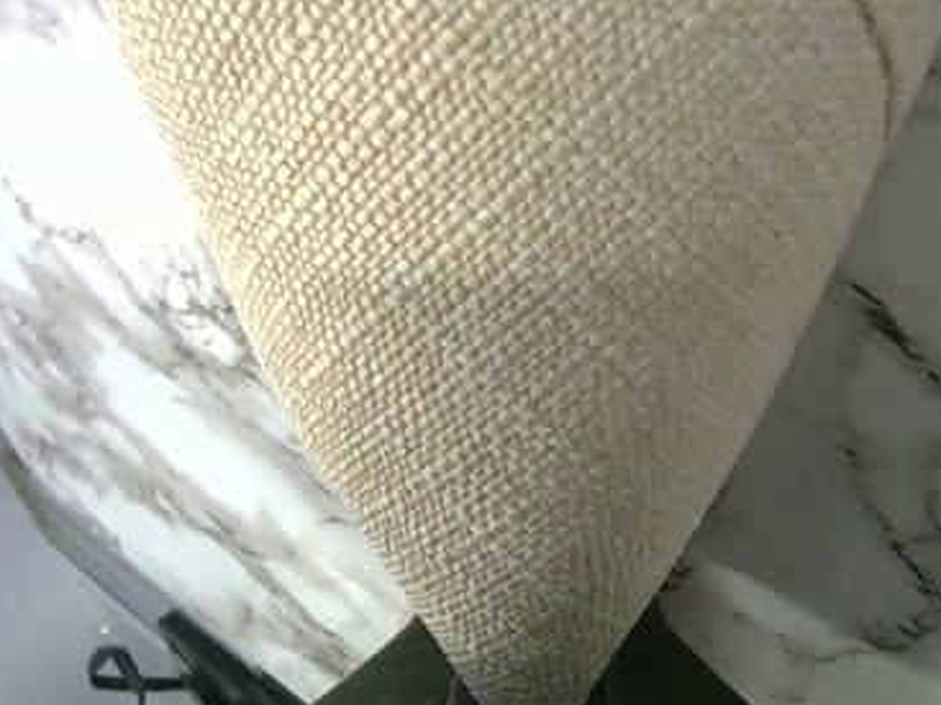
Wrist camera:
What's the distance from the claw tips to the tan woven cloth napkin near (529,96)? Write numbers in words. nine centimetres
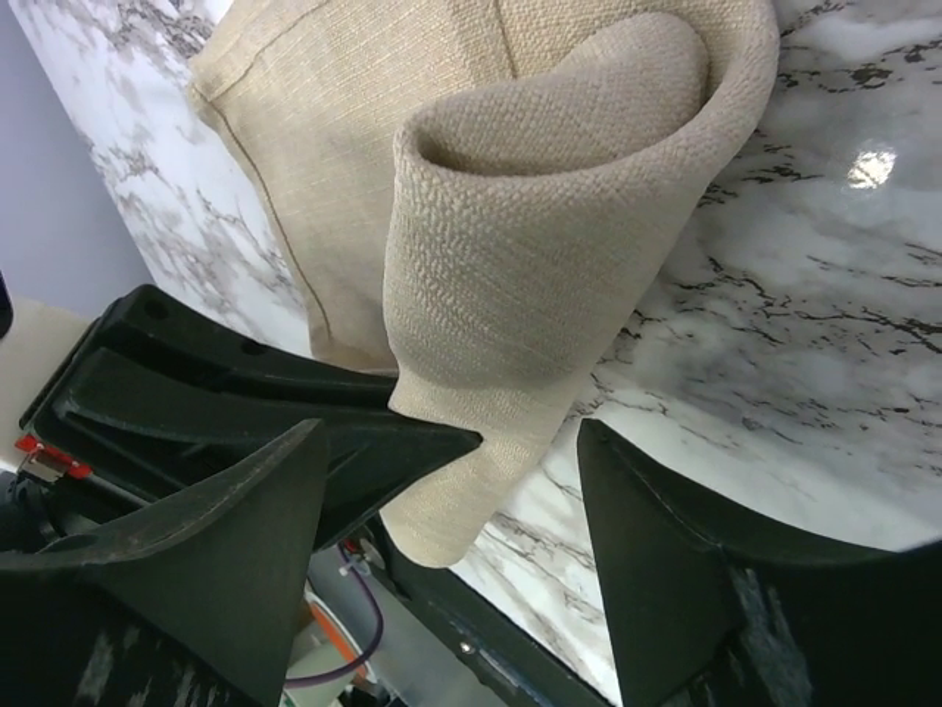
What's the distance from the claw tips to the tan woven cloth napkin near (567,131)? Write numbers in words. eight centimetres
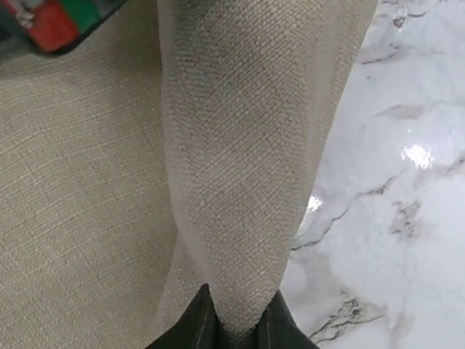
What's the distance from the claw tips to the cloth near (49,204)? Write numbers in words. seven centimetres
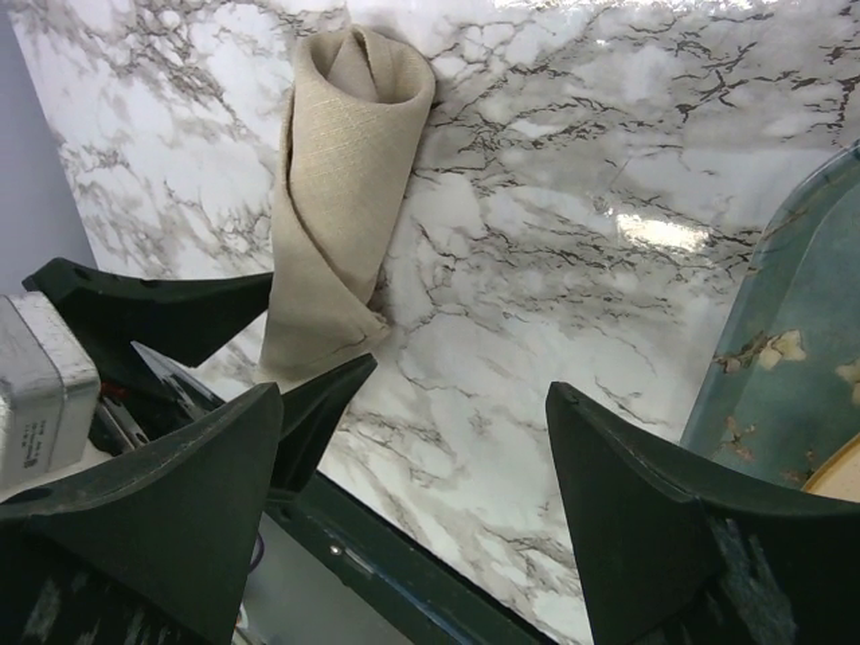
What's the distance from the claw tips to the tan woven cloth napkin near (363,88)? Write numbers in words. thirteen centimetres
